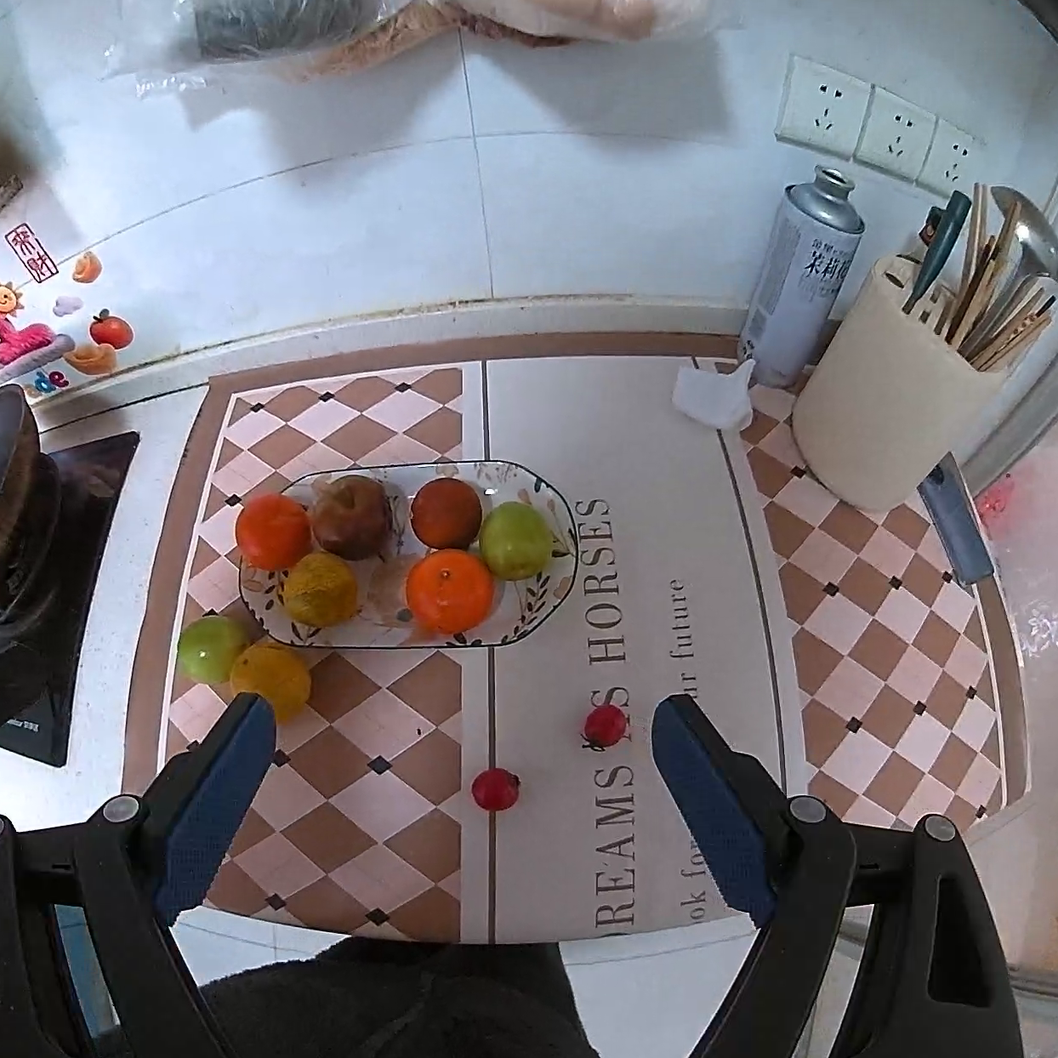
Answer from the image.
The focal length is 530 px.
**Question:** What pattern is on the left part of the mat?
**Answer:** It has a brown and pale pink diamond check with small dark diamonds.

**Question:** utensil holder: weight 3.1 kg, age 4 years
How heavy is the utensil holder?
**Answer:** 3.1 kg

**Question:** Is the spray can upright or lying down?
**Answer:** The spray can is standing upright.

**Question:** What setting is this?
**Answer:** It looks like a kitchen counter against a white tiled wall.

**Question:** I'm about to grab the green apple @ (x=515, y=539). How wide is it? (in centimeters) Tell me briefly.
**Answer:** Roughly 5.3 centimetres.

